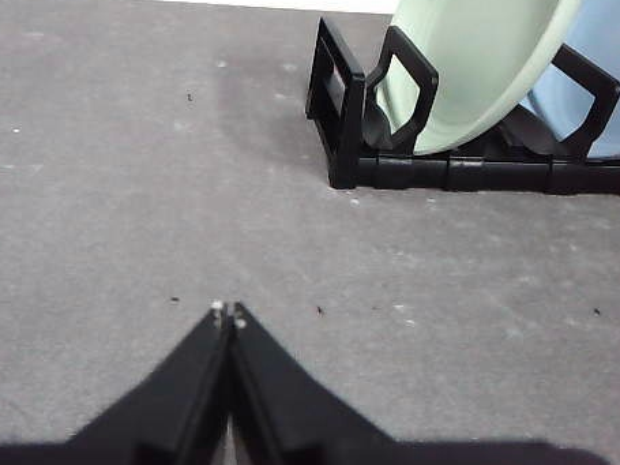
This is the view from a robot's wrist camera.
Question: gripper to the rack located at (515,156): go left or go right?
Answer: Right

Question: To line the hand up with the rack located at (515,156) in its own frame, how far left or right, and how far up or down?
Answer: Right: 20.2 cm and down: 5.3 cm

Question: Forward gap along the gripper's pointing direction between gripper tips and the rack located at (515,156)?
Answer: 30.4 cm

